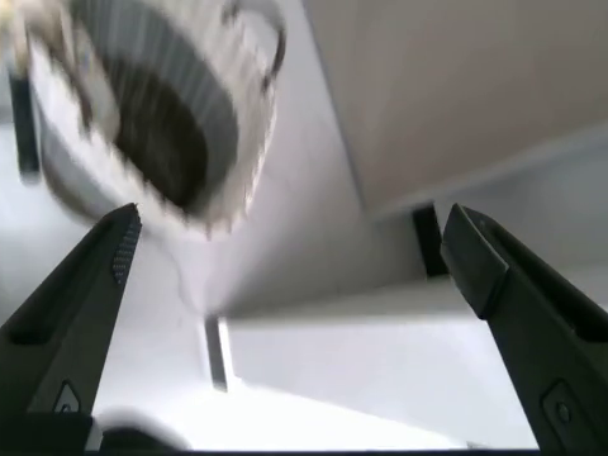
Looking at this photo, what's the depth of pixel (142, 22)? (in inches) Say it as you would aloud. -> thirty inches
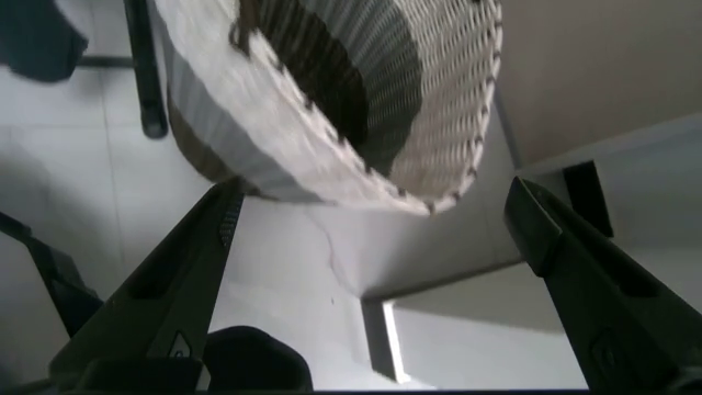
Looking at this photo, what's the depth of pixel (181, 171)? (in inches) Say it as you would aloud. -> twenty-five inches
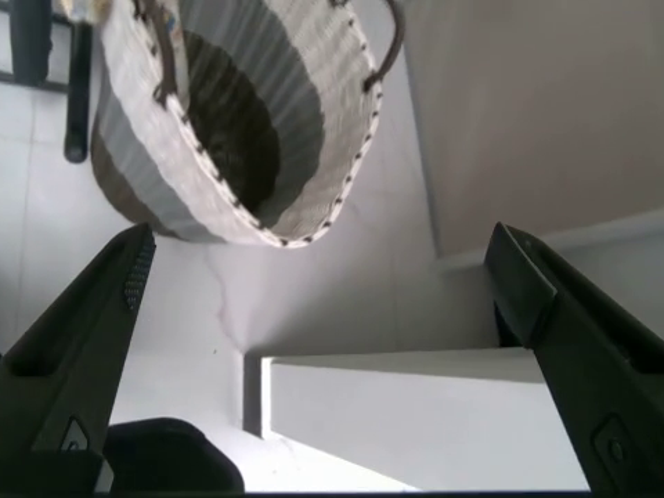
Looking at this photo, what's the depth of pixel (459, 47)? (in inches) Say it as you would aloud. -> forty-five inches
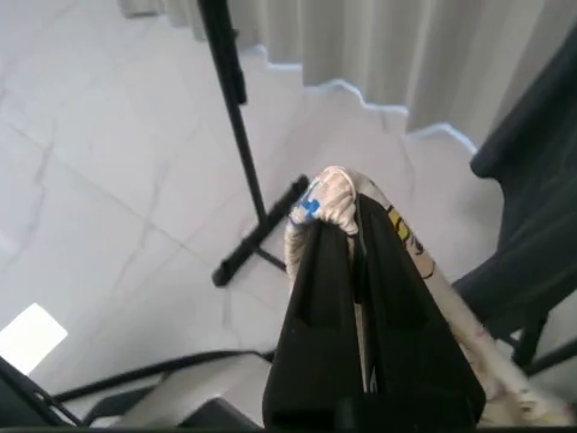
Looking at this photo, what's the depth of pixel (230, 170)? (in inches) Say it as you would aloud. -> forty-eight inches
